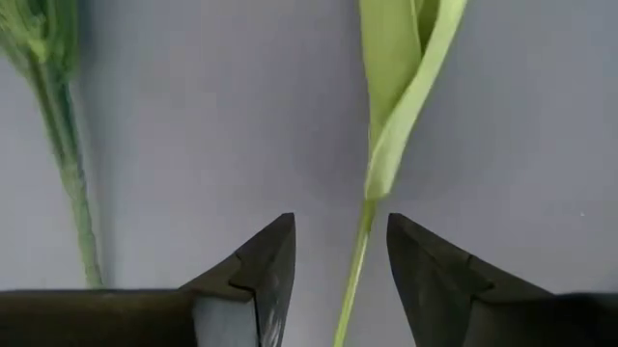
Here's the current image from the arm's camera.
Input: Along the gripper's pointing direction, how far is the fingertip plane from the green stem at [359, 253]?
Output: 1.5 centimeters more.
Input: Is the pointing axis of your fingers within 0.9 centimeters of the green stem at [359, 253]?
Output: no
